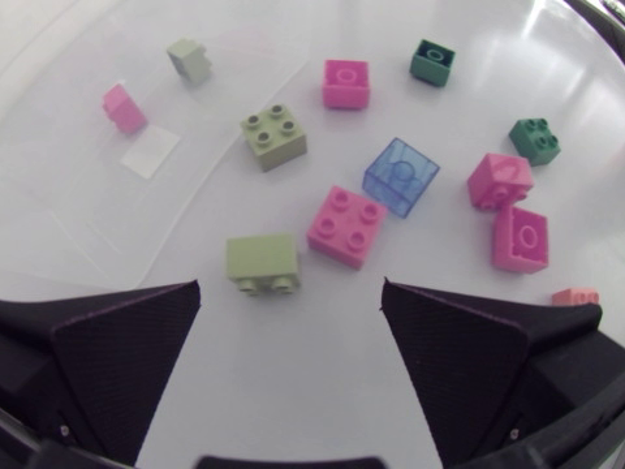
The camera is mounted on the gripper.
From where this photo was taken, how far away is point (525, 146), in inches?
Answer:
From the lens, point (525, 146) is about 6.6 inches away.
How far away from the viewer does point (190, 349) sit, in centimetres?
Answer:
Point (190, 349) appears at a camera distance of 14.5 centimetres.
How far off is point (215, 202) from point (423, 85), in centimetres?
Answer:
Point (423, 85) and point (215, 202) sit about 18.1 centimetres from each other.
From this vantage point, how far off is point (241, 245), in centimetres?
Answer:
From the viewpoint of this photo, point (241, 245) is 13.0 centimetres away.
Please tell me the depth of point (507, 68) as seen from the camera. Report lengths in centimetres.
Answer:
The camera sees point (507, 68) at a depth of 21.1 centimetres.
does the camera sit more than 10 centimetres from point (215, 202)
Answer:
yes
